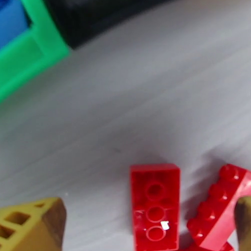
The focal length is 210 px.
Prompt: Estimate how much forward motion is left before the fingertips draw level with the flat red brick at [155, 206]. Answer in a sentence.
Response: The forward offset of the flat red brick at [155, 206] from the gripper's fingertips along the approach axis is 26 mm.

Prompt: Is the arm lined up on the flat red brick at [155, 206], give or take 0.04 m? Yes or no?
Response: Yes

